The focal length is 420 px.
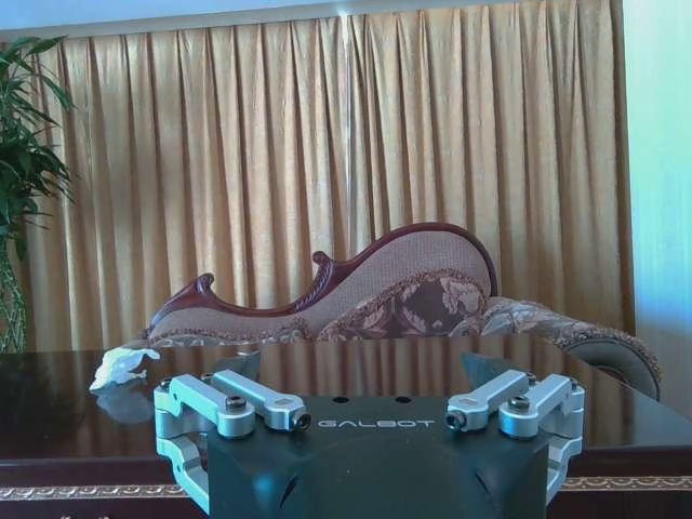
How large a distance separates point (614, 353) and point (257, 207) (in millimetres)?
1977

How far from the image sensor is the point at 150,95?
8.406ft

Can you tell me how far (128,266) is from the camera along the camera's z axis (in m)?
2.614

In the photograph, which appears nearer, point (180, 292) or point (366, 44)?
point (180, 292)

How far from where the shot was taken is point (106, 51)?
8.408 ft

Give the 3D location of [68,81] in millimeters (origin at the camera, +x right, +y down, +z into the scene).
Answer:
(-1681, -1108, 2569)

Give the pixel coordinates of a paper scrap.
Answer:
(122,367)

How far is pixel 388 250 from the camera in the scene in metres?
1.989

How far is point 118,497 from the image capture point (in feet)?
1.334

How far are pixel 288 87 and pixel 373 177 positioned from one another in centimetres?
74.5

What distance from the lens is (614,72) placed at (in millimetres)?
2442

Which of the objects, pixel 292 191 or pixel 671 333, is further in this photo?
pixel 292 191

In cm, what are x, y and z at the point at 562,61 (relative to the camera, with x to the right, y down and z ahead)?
(130.0, -118.8, 248.1)

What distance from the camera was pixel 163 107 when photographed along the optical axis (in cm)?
256.3

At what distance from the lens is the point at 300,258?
256.4 cm

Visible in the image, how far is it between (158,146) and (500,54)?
2.131 m

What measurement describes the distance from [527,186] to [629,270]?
0.763m
